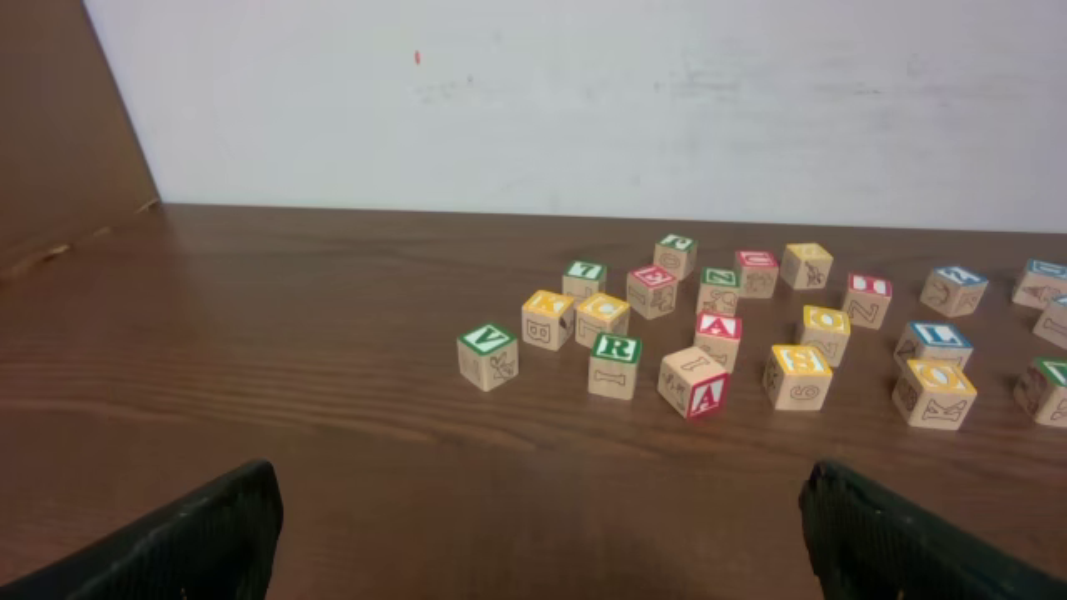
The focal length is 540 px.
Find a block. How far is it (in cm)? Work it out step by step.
Position in the image: (487, 344)
Endpoints: (461, 369), (517, 343)
Span in pixels = sqrt((517 - 461)^2 + (369 - 343)^2) = 62 px
Physical span: about 4.3 cm
Distance = focal length * physical span / span in pixels = 540 * 4.3 / 62 = 37.5 cm
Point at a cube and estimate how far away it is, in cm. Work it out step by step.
Position in the image: (936, 392)
Endpoints: (918, 425), (949, 364)
Span in pixels = sqrt((949 - 918)^2 + (425 - 364)^2) = 68 px
Physical span: about 4.2 cm
Distance = focal length * physical span / span in pixels = 540 * 4.2 / 68 = 33.4 cm
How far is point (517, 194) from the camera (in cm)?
62.5
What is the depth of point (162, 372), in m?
0.387
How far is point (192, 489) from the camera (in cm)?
29.8
